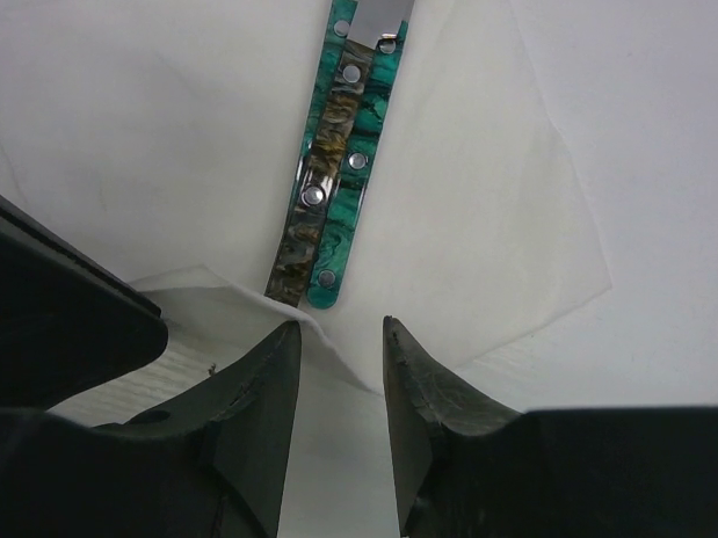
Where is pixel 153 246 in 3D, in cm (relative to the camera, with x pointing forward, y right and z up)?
(17.3, -7.8, 0.9)

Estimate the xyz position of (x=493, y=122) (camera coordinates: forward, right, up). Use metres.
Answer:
(0.193, 0.057, 0.062)

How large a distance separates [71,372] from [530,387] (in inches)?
6.56

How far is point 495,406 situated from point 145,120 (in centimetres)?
16.2

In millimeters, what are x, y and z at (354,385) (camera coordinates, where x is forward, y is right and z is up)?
(183, -2, -47)

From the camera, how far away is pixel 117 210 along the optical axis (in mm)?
171

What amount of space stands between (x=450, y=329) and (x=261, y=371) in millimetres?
108

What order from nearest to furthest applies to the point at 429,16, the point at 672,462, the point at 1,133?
the point at 672,462 → the point at 1,133 → the point at 429,16

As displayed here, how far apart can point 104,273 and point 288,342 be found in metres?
0.051

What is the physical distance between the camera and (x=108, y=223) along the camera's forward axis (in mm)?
171

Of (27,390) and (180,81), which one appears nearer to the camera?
(27,390)

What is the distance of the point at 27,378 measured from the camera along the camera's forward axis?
10.5cm

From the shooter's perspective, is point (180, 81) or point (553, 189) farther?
point (553, 189)

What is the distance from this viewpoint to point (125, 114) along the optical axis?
6.77 inches

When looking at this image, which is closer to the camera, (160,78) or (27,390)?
(27,390)

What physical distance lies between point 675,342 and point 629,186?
0.238ft

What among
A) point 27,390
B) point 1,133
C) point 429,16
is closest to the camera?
point 27,390

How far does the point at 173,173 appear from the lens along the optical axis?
17.4cm

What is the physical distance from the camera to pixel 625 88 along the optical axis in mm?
201

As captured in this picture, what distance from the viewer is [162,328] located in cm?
13.4

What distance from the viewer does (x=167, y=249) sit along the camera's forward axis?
17.3 centimetres

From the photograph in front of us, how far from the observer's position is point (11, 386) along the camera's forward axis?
10.3 centimetres

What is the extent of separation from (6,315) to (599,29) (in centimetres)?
23.8
